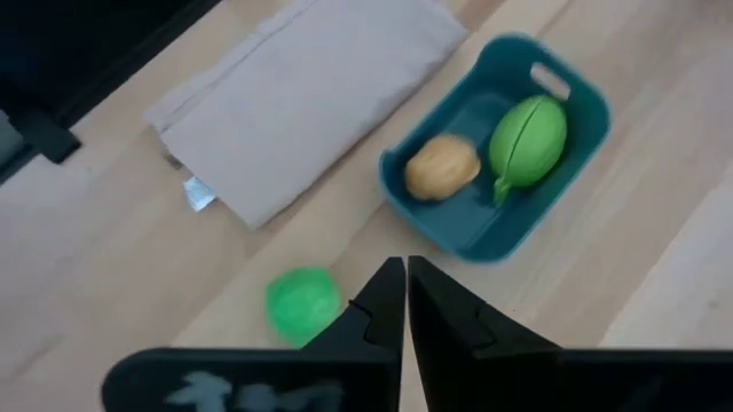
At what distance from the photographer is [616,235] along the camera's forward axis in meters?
0.286

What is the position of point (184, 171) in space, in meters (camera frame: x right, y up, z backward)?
(-0.139, 0.027, -0.280)

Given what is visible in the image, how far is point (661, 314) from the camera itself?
275 millimetres

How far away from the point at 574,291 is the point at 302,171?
0.221 m

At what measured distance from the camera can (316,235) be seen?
0.903 feet

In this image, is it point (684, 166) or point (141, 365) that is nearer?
point (141, 365)

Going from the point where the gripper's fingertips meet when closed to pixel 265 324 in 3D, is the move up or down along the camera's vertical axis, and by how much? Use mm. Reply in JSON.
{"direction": "down", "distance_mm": 65}

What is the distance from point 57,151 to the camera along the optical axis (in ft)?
0.901

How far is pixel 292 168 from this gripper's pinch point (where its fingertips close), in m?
0.177

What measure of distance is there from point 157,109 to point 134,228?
0.294 feet

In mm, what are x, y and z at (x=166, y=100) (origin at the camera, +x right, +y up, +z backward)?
(-149, 79, -272)

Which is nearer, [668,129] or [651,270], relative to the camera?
[651,270]

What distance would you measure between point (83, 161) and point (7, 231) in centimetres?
7.1

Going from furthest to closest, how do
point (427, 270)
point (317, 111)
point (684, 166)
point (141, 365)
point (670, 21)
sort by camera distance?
point (670, 21) → point (684, 166) → point (317, 111) → point (427, 270) → point (141, 365)

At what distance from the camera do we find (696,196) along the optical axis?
29.6 cm

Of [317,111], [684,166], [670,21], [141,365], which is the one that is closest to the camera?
[141,365]

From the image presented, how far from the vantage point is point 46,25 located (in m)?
0.299

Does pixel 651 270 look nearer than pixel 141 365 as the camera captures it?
No

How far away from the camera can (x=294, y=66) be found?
0.933 feet

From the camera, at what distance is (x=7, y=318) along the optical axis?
255mm

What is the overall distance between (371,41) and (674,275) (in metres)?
0.296

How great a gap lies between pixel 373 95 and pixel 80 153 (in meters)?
0.228

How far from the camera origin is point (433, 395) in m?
0.078

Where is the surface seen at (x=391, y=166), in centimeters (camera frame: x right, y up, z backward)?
(1.6, 2.8, -25.7)

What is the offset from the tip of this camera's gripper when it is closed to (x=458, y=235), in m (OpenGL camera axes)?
(0.058, -0.003, -0.167)

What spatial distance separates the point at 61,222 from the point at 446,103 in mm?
297

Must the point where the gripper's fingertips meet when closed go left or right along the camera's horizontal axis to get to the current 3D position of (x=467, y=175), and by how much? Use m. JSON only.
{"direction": "right", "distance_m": 0.059}
